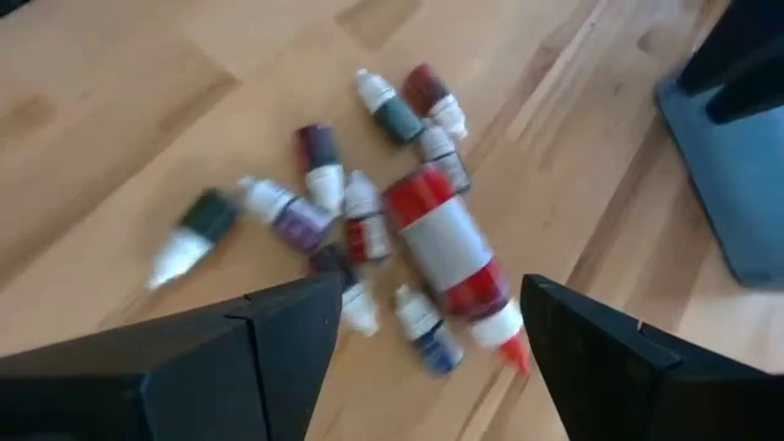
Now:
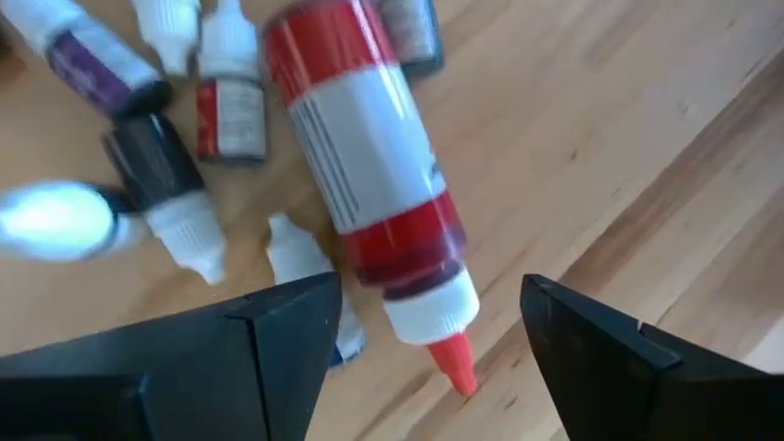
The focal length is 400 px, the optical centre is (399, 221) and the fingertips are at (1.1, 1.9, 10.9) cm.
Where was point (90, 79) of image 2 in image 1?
[298, 231]
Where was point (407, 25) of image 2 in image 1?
[451, 171]
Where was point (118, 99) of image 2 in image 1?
[313, 239]
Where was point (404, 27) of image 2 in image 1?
[450, 173]
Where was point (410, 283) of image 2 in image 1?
[481, 313]
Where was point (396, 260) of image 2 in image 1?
[471, 301]
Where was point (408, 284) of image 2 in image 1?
[480, 313]
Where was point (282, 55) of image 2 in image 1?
[398, 203]
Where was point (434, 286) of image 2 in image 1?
[495, 312]
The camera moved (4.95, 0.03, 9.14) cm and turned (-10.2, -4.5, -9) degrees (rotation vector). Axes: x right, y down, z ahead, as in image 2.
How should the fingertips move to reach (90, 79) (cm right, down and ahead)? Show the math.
Match in image 1: (298, 231)
Lens distortion: small
Corrected for the turn = (298, 231) rotated by (10.2, 4.5, 9) degrees = (335, 146)
Disparity in x = 335 - 90 = 245 px
Pixels from centre = 335 - 399 = -64 px
Depth = (focal length × move right - pixels from centre × move ahead) / disparity = (400 × 4.95 - (-64) × 9.14) / 245 = (1980 - (-584.96)) / 245 = 2564.96 / 245 = 10.5 cm
Right of the camera ≈ -8.3 cm
Down from the camera ≈ -3.8 cm
Offset = (right, down, depth) - fingertips = (-8.3, -3.8, 10.5) - (1.1, 1.9, 10.9) = (-9.4, -5.7, -0.4) cm
Between the fingers? no
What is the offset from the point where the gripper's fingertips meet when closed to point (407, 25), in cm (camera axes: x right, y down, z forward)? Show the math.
Match in image 1: (451, 171)
Lens distortion: small
Corrected for the turn = (451, 171) rotated by (10.2, 4.5, 9) degrees = (499, 107)
Disparity in x = 499 - 407 = 92 px
Pixels from centre = 499 - 399 = 100 px
Depth = (focal length × move right - pixels from centre × move ahead) / disparity = (400 × 4.95 - 100 × 9.14) / 92 = (1980 - 914) / 92 = 1066 / 92 = 11.6 cm
Right of the camera = (x - centre x) × depth / focal length = (407 - 399) × 11.6 / 400 = 0.2 cm
Down from the camera = (y - centre y) × depth / focal length = (25 - 221) × 11.6 / 400 = -5.7 cm
Offset = (right, down, depth) - fingertips = (0.2, -5.7, 11.6) - (1.1, 1.9, 10.9) = (-0.9, -7.6, 0.7) cm
Between the fingers? no
